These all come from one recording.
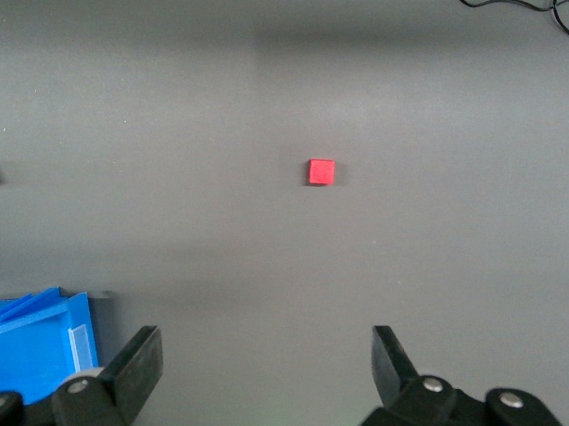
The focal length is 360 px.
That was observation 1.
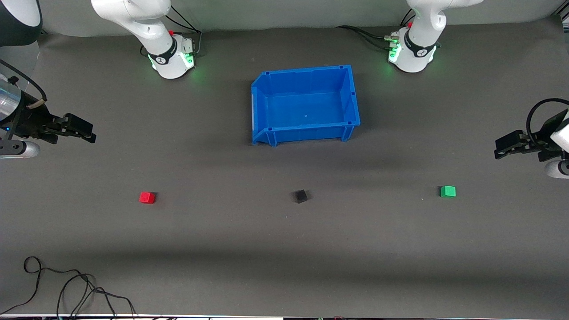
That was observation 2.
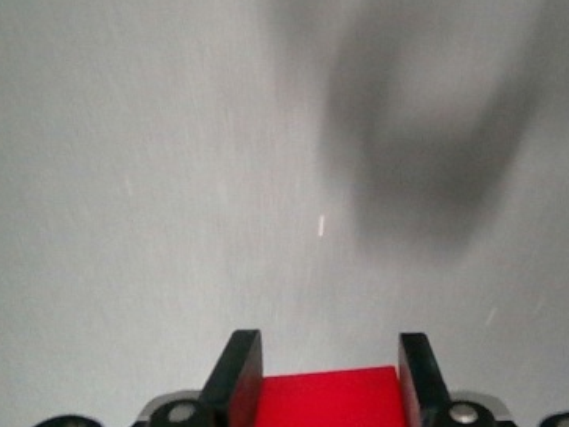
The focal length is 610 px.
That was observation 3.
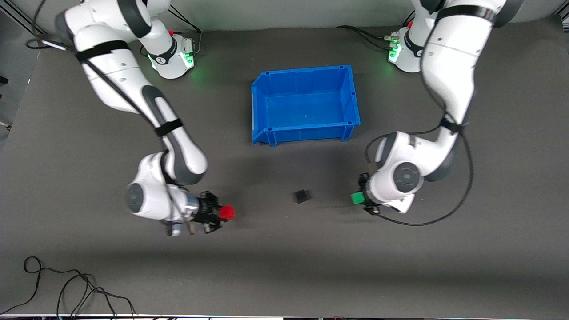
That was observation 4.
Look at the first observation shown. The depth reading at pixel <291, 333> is 65cm.
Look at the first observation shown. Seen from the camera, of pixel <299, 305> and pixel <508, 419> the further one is pixel <299, 305>.
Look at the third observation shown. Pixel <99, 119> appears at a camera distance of 19cm.
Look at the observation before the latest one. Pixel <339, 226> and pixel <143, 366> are 10cm apart.
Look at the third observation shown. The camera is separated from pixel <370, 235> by 20cm.
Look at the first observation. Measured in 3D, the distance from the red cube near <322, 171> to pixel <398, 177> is 13cm.
